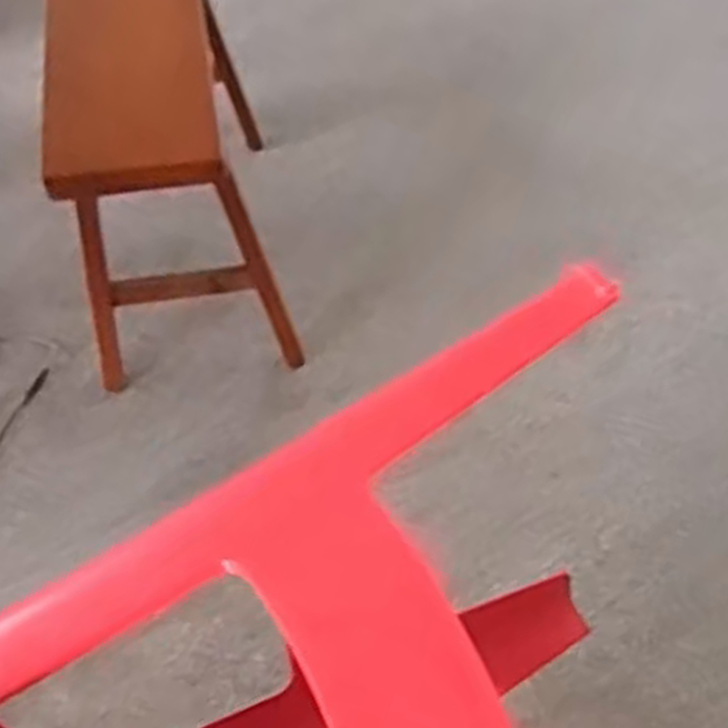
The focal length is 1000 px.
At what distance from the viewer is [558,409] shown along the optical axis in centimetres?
169.1

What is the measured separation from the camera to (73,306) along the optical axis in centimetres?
199.7

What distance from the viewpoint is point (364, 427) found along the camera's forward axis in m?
0.514

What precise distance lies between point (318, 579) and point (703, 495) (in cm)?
124.8

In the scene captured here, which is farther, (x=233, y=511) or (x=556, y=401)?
(x=556, y=401)

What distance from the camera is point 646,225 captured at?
6.802 ft

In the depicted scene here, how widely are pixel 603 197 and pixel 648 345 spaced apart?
1.530 feet

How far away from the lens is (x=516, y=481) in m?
1.578

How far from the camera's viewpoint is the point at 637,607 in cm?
141.1

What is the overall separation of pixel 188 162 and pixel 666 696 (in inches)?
37.08

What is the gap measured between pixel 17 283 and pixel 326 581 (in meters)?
1.702

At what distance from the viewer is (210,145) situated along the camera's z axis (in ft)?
4.721

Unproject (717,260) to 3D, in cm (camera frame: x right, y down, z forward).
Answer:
(71.4, -20.6, 200.3)

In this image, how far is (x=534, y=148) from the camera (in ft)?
7.804

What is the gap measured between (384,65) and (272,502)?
2.325 m

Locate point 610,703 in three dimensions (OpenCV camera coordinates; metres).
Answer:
(0.329, 0.452, 1.256)

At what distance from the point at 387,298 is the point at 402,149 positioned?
61.2 cm

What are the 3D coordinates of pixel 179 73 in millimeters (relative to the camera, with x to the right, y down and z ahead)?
(-250, -397, 1584)

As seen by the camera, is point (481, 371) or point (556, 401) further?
point (556, 401)

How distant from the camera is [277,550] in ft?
1.596
